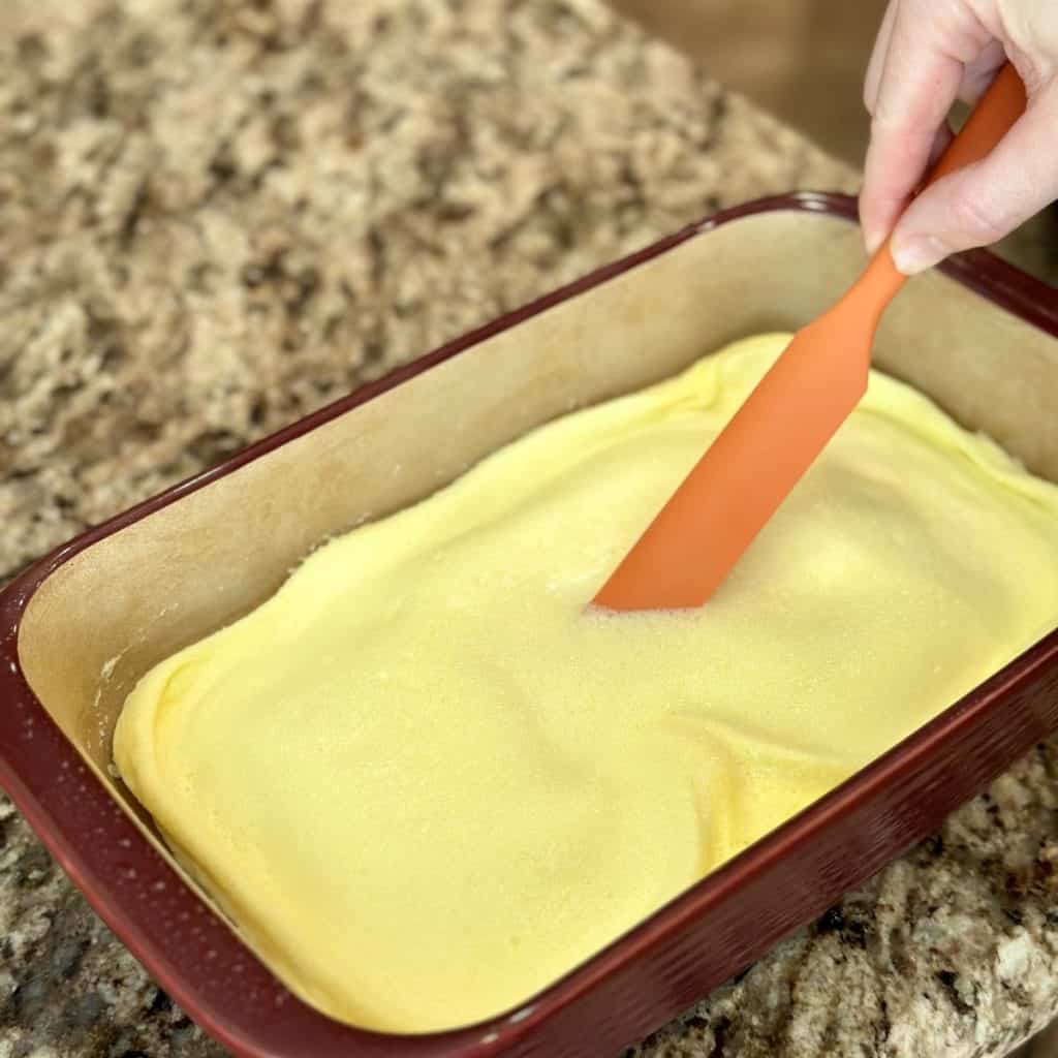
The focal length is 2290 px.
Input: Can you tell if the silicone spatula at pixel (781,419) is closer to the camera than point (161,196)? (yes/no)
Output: Yes.
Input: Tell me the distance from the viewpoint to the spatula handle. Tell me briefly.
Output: 20.9 inches or so.
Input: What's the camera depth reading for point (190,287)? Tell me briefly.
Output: It's roughly 27.0 inches from the lens.
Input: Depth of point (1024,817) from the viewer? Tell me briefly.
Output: 21.2 inches or so.
